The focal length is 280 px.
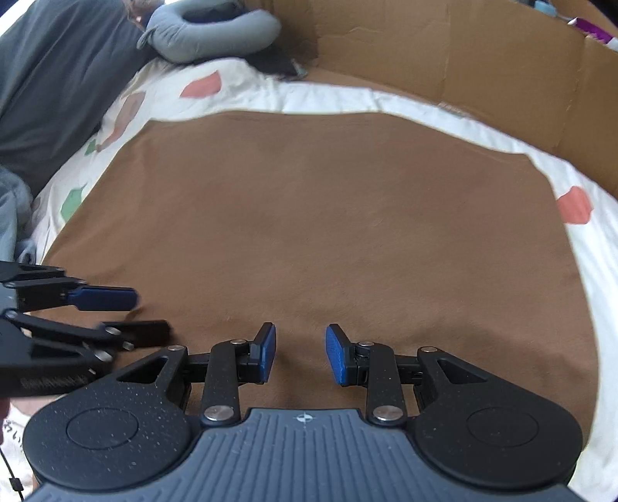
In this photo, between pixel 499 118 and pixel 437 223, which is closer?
pixel 437 223

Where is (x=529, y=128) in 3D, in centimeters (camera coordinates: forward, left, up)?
(29.3, -32.4, 19.5)

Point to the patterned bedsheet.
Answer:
(603, 308)

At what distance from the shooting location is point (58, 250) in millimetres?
255

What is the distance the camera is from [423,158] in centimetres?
26.0

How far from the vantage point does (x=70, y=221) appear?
0.887 ft

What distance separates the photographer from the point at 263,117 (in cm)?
34.4

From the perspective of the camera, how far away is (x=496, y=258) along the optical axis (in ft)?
0.61

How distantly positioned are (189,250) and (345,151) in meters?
0.18

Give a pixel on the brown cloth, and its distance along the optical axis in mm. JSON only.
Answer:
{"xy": [316, 231], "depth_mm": 226}

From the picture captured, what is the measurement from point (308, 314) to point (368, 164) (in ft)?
0.53

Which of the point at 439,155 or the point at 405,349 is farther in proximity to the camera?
the point at 439,155

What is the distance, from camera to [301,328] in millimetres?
182

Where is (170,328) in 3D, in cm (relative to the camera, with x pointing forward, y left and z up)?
(18.4, 9.6, -4.6)

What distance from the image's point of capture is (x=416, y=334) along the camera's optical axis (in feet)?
0.55

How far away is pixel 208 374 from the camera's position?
74 millimetres

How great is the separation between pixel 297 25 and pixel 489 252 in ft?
2.00

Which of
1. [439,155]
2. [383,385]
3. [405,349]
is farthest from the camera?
[439,155]

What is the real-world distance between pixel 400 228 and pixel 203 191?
193 mm
